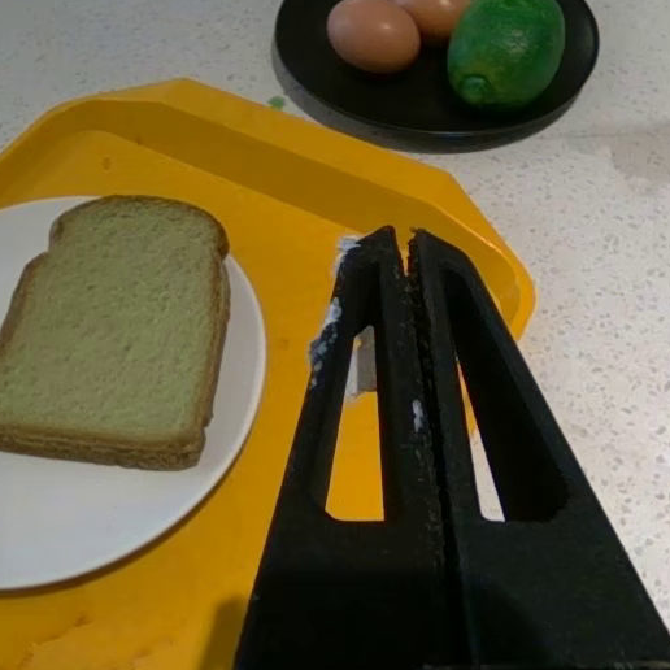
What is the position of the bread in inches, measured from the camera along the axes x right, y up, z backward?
(-4.1, -0.5, -15.3)
